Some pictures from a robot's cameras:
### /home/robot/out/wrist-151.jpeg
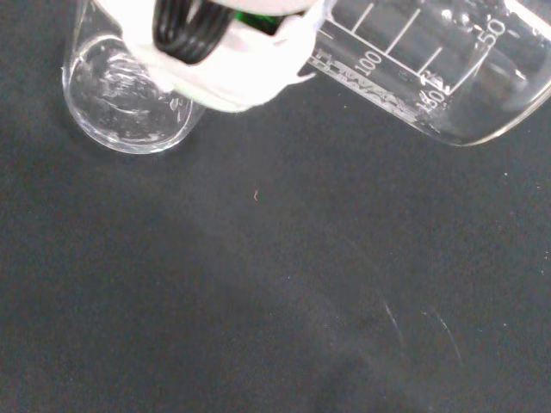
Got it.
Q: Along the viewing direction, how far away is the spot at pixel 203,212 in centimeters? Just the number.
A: 25.8
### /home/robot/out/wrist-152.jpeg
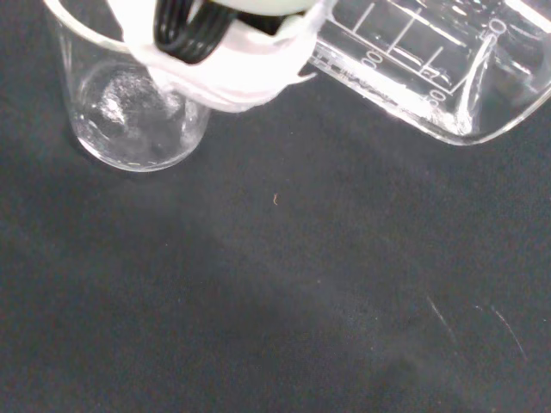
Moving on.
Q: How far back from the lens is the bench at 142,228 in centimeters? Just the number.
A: 23.9
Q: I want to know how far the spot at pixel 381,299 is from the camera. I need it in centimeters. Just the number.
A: 26.0
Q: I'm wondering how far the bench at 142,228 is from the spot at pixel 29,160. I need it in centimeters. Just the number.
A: 5.8
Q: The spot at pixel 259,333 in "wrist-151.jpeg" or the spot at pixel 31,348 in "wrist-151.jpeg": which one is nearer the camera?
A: spot at pixel 31,348 in "wrist-151.jpeg"
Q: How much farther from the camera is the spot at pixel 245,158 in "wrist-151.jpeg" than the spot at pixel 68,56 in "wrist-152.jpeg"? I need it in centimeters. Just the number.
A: 9.3
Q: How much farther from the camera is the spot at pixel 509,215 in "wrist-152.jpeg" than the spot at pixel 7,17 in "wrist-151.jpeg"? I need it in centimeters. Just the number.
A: 5.5
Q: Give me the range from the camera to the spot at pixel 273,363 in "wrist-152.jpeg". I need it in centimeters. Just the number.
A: 23.5
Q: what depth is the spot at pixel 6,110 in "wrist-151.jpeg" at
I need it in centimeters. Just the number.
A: 23.3
